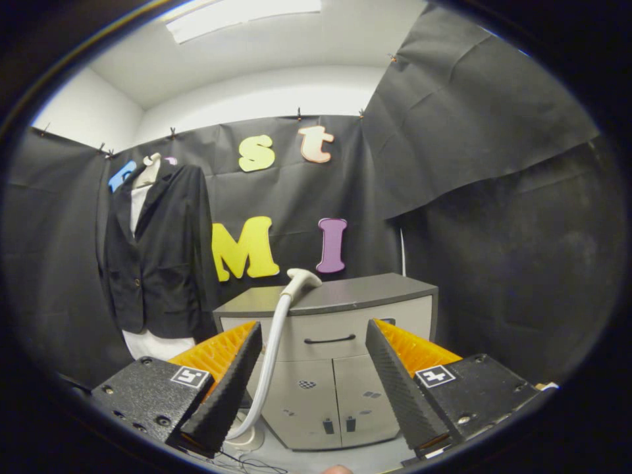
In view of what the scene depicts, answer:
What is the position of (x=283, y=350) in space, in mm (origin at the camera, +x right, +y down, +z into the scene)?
(-77, 303, 423)

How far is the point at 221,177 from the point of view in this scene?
3.152ft

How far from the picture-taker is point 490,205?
0.432 meters

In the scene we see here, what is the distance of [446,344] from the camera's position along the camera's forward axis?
0.613 m

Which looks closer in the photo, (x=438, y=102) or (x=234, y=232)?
(x=438, y=102)

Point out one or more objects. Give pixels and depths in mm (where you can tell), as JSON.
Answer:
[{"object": "thin white cord", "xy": [403, 253]}, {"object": "dark drawer handle", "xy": [330, 340], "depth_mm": 423}, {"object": "cabinet", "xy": [351, 293], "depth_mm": 519}, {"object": "black jacket", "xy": [160, 253], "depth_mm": 483}]

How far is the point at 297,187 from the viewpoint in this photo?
1.017m

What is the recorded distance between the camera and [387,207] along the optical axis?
939mm

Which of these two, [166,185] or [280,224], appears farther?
[280,224]

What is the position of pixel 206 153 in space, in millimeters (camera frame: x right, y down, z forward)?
(-617, -544, 989)

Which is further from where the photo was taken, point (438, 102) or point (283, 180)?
point (283, 180)

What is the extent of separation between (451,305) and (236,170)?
3.887 feet

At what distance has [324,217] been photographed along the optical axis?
105.2 centimetres

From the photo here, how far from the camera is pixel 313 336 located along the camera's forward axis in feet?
1.405

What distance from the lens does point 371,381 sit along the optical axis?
1.377 ft

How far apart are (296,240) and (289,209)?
6.83 inches

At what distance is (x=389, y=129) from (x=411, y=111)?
0.200m

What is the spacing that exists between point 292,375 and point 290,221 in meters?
0.768
